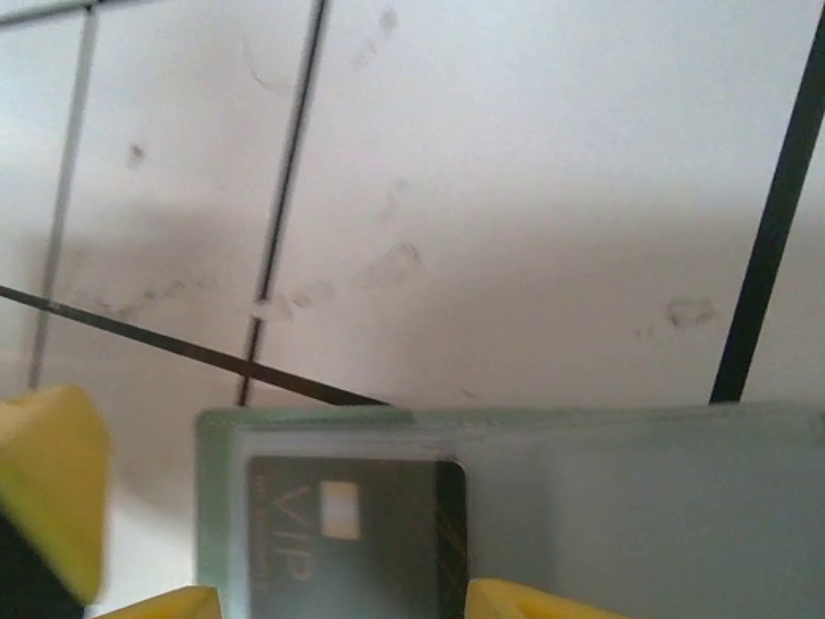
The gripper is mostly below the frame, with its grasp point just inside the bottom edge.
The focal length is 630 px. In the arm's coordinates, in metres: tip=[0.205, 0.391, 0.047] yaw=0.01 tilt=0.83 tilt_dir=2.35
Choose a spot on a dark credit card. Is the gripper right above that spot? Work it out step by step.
Dark credit card: at (352, 553)
Where the gripper would land: (432, 583)
Error right in the image ≈ -0.017 m
Error up in the image ≈ 0.004 m
Image right, in the arm's axes = (cos(yaw), sin(yaw)) = (cos(0.01), sin(0.01)) = (1.000, 0.010)
Image up, in the arm's axes = (-sin(yaw), cos(yaw)) = (-0.010, 1.000)
Move = error right × image right + error up × image up = -0.017 × (1.000, 0.010) + 0.004 × (-0.010, 1.000) = (-0.017, 0.004) m
Target = tip + move = (0.205, 0.391) + (-0.017, 0.004) = (0.188, 0.395) m
Distance to move = √((-0.017)² + 0.004²) = 0.017 m
Lined up (within 0.02 m)? 0.017 < 0.02, so yes
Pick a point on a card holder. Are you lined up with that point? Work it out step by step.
Card holder: at (645, 507)
Where the gripper would land: (432, 583)
Error right in the image ≈ 0.035 m
Error up in the image ≈ 0.014 m
Image right, in the arm's axes = (cos(yaw), sin(yaw)) = (cos(0.01), sin(0.01)) = (1.000, 0.010)
Image up, in the arm's axes = (-sin(yaw), cos(yaw)) = (-0.010, 1.000)
Move = error right × image right + error up × image up = 0.035 × (1.000, 0.010) + 0.014 × (-0.010, 1.000) = (0.035, 0.014) m
Target = tip + move = (0.205, 0.391) + (0.035, 0.014) = (0.240, 0.405) m
Distance to move = √(0.035² + 0.014²) = 0.038 m
Lined up (within 0.02 m)? 0.038 ≥ 0.02, so no
